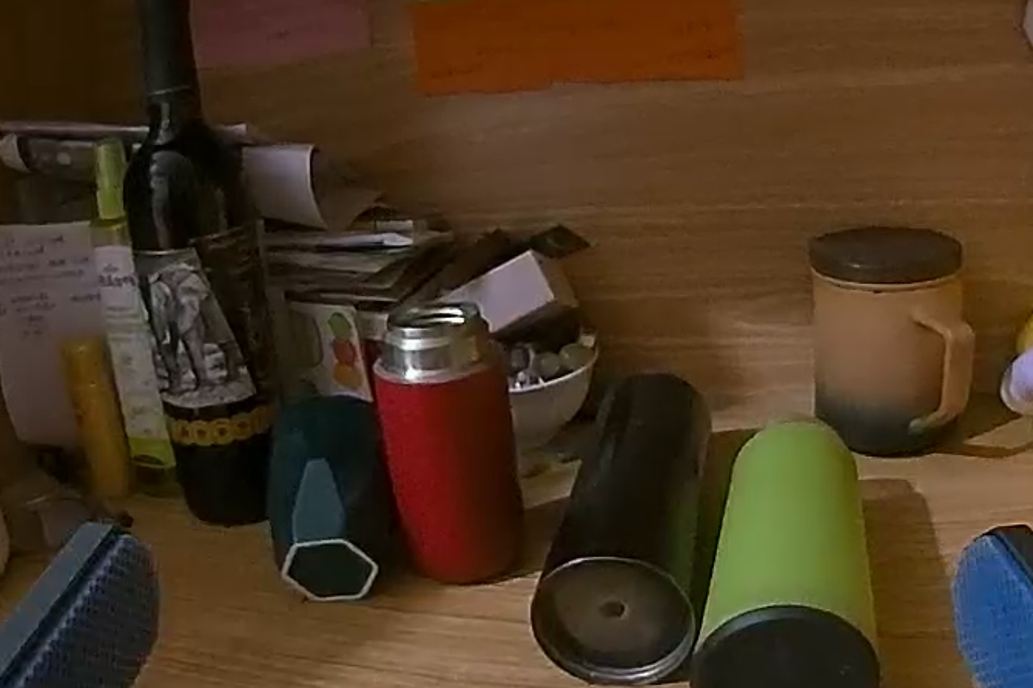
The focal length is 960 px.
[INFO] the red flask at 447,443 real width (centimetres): 6
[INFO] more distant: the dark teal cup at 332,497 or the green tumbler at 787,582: dark teal cup
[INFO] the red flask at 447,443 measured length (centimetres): 13
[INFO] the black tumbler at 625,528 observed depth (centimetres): 37
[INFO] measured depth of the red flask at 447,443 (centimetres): 42
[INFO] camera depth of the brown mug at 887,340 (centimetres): 49
